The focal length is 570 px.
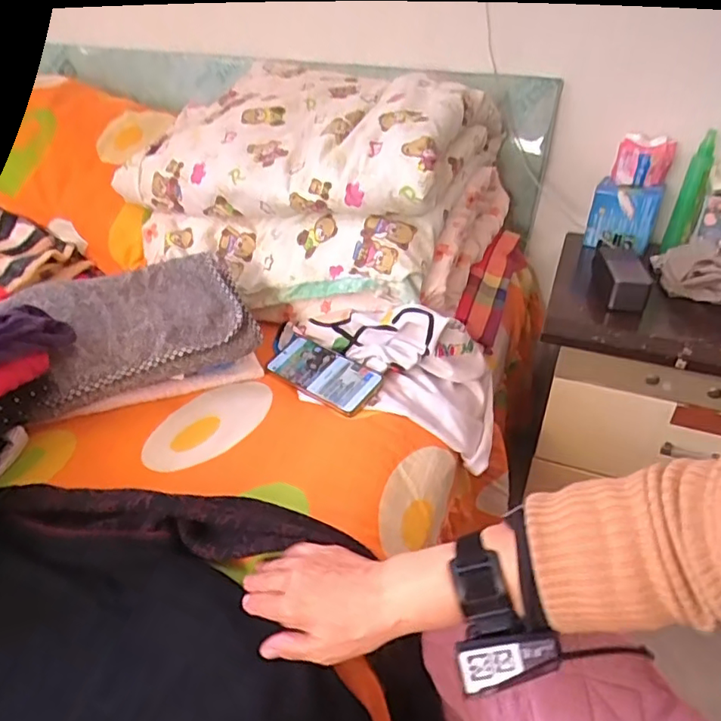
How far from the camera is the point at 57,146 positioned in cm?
107.8

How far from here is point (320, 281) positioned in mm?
840

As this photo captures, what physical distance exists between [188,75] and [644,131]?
3.102 ft

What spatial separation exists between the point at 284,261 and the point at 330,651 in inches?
23.14

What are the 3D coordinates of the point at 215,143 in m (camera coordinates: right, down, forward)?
(-0.230, -0.342, 0.903)

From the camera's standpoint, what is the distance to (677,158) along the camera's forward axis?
3.701 feet

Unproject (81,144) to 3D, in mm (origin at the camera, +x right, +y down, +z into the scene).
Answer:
(-523, -404, 1072)

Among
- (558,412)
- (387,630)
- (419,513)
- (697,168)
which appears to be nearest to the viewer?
(387,630)

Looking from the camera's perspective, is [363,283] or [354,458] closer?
[354,458]

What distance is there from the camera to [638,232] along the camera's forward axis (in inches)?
43.89

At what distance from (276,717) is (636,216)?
102.9 centimetres

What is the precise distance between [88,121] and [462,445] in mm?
921

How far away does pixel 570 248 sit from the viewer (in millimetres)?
1238

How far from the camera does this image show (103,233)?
3.436 ft

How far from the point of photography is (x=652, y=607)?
34.9 cm

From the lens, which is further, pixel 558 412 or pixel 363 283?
pixel 558 412

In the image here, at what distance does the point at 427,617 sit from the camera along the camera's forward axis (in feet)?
1.32

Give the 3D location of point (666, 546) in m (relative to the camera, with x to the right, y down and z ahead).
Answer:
(0.181, 0.110, 0.338)

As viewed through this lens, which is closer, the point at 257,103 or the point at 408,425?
the point at 408,425

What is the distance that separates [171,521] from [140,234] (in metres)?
0.63

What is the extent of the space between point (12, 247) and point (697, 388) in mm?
1142

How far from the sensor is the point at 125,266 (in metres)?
1.05

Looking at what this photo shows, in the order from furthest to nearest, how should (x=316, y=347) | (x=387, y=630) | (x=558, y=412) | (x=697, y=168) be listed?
(x=697, y=168), (x=558, y=412), (x=316, y=347), (x=387, y=630)
